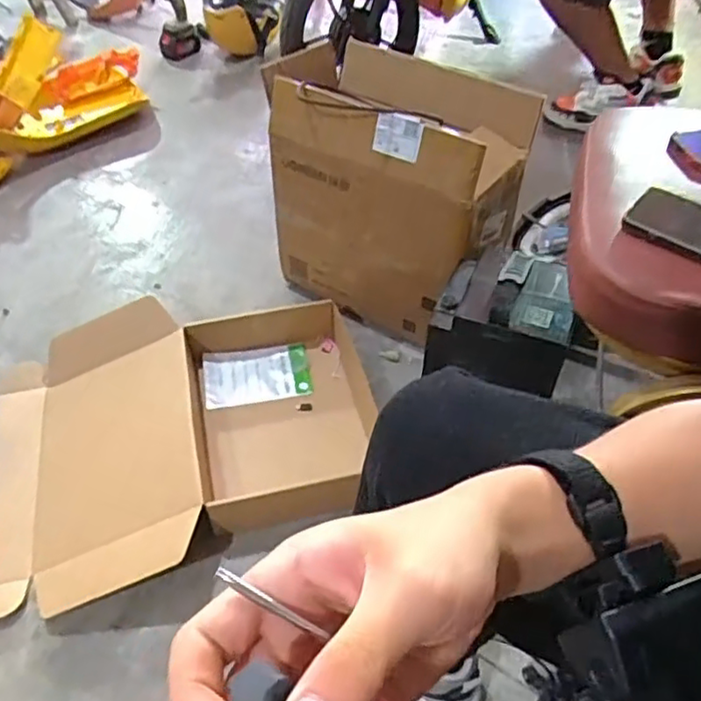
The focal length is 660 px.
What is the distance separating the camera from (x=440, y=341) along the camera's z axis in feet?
2.915

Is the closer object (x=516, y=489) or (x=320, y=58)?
(x=516, y=489)

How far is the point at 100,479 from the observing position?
3.249 ft

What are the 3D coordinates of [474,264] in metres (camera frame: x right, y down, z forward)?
(0.179, -0.124, 0.956)

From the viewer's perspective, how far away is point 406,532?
0.226 meters

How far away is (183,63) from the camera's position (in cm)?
214.3

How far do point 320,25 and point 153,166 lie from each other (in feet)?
3.222

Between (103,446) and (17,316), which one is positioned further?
(17,316)

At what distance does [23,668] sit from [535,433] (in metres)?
0.744

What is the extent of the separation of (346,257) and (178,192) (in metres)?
0.687

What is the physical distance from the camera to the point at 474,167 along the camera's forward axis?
920mm

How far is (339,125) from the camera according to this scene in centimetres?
101.8

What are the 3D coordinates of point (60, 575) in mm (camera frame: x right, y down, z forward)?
(-388, 301, 869)

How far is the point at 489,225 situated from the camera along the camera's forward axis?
105.1cm

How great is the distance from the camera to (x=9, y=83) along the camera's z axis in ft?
5.890

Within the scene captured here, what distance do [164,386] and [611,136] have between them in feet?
2.498

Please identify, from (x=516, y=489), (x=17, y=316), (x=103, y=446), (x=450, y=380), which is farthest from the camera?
(x=17, y=316)

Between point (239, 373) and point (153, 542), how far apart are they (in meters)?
0.379

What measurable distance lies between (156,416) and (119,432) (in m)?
0.064

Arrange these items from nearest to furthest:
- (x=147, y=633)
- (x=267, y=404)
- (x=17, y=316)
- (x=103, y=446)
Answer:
(x=147, y=633) → (x=103, y=446) → (x=267, y=404) → (x=17, y=316)

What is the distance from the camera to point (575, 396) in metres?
1.136

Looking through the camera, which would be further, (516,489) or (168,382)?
(168,382)

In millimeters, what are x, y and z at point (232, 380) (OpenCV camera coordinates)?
(-210, 54, 1171)
